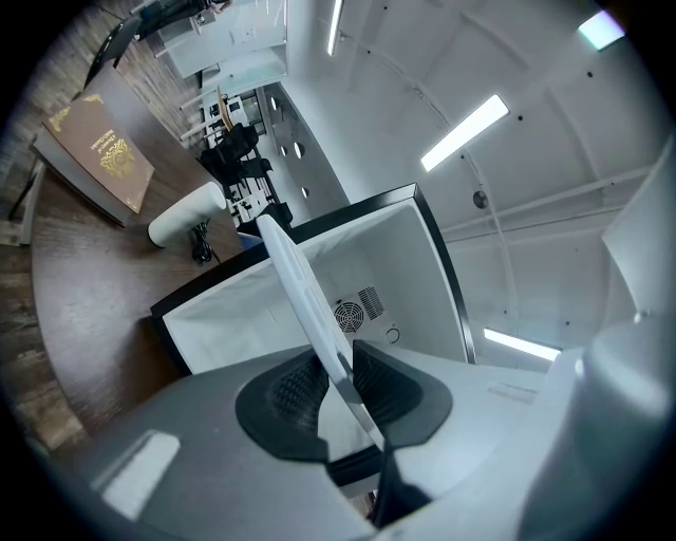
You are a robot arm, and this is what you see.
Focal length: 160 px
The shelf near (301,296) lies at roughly 8 centimeters from the camera.
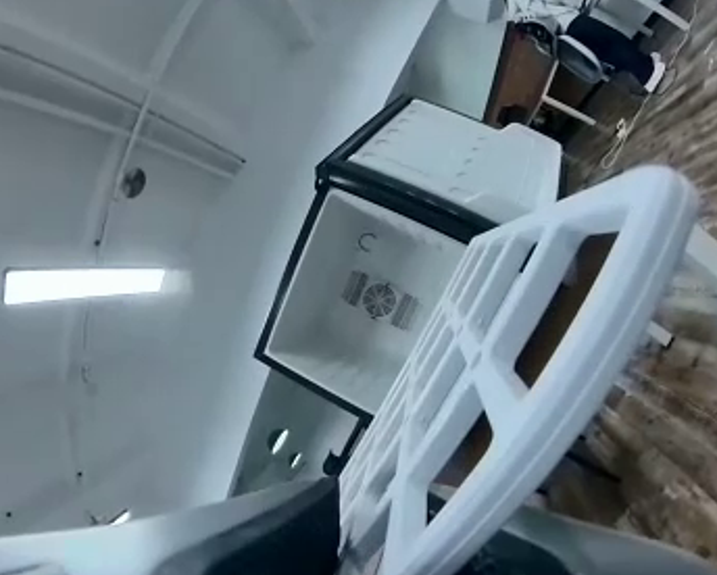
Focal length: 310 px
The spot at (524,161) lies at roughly 63 centimeters from the camera.
